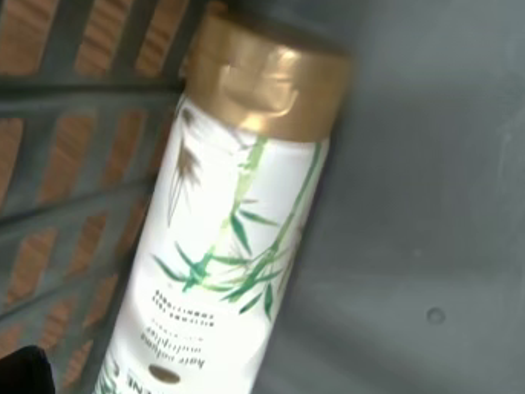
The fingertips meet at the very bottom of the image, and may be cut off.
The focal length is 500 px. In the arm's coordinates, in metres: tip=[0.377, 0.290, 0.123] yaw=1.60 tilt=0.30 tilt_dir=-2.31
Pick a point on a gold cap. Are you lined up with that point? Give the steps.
Gold cap: at (268, 74)
Going straight down, the gripper lands at: (359, 224)
Offset right in the image ~ -0.021 m
Offset up in the image ~ 0.056 m
Image right, in the arm's axes = (cos(yaw), sin(yaw)) = (cos(1.60), sin(1.60)) = (-0.029, 1.000)
Image up, in the arm's axes = (-sin(yaw), cos(yaw)) = (-1.000, -0.029)
Move = offset right * image right + offset up * image up = -0.021 * (-0.029, 1.000) + 0.056 * (-1.000, -0.029) = (-0.055, -0.023) m
Goal = tip + move = (0.377, 0.290) + (-0.055, -0.023) = (0.322, 0.267) m
Distance to move = sqrt((-0.055)**2 + (-0.023)**2) = 0.060 m
Lined up (within 0.02 m)? 0.060 >= 0.02, so no
